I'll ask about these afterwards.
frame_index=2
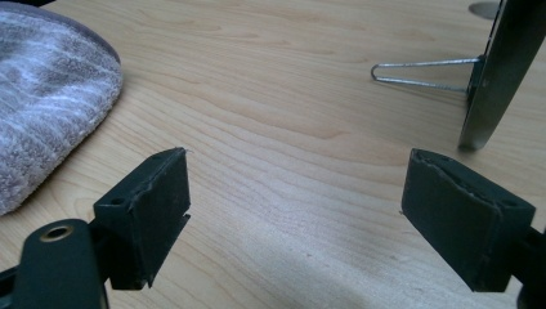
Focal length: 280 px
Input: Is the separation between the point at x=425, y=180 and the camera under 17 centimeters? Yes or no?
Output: yes
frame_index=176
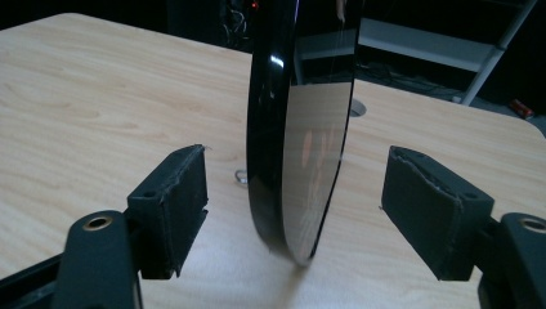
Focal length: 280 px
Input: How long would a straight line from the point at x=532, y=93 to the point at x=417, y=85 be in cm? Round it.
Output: around 59 centimeters
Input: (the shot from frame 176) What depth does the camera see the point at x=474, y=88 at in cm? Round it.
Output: around 148 centimeters
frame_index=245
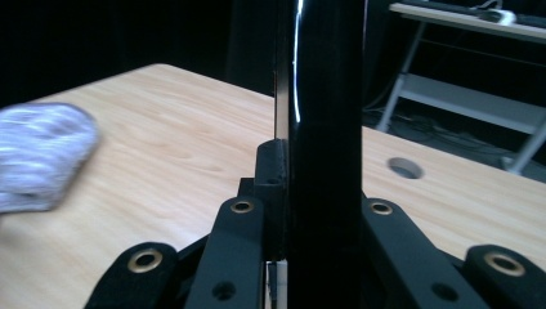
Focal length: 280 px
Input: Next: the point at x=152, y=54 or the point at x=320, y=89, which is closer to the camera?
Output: the point at x=320, y=89
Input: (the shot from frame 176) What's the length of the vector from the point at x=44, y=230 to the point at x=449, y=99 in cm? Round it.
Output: around 197 centimeters
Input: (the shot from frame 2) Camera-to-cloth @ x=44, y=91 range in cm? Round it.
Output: around 21 centimeters
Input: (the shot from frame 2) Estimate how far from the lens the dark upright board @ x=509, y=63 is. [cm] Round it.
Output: around 11 centimeters
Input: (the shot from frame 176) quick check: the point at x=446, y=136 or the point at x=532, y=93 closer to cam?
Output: the point at x=446, y=136
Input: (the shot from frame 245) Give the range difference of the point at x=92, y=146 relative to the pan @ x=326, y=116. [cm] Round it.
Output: around 28 centimeters
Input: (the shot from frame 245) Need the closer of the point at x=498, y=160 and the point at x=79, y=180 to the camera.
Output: the point at x=79, y=180
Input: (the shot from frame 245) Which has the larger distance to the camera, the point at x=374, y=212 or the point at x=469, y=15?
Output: the point at x=469, y=15
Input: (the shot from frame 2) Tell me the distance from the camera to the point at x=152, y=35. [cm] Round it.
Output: around 32 centimeters
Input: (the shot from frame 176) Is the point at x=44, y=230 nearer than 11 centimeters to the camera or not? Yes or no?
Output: no
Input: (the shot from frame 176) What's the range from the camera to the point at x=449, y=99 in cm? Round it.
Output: around 168 centimeters
